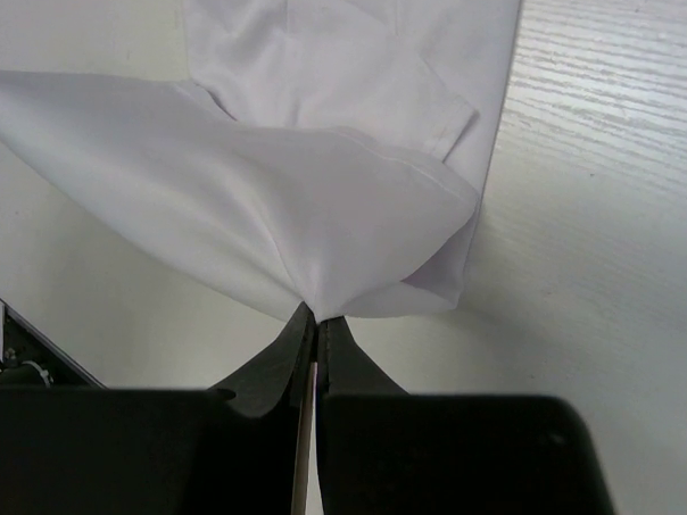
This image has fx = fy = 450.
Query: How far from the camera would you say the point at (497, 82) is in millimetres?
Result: roughly 246 millimetres
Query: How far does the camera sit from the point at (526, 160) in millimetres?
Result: roughly 246 millimetres
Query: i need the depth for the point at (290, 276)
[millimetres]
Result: roughly 152 millimetres
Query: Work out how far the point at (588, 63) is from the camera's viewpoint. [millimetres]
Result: roughly 224 millimetres
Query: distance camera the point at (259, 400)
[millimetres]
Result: roughly 69 millimetres
